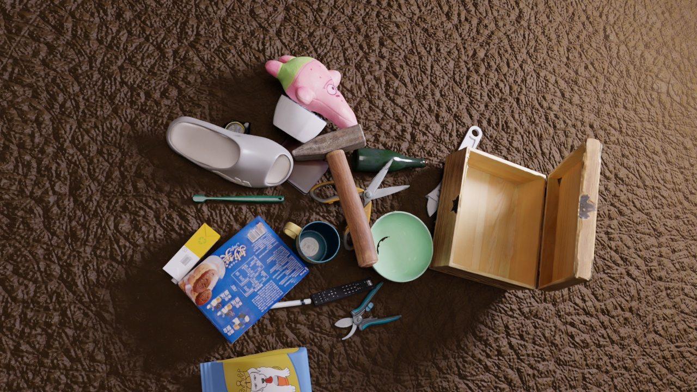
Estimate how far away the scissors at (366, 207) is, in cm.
109.8
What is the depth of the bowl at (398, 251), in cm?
108.9
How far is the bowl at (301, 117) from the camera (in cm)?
108.0
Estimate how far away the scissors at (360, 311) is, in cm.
107.5
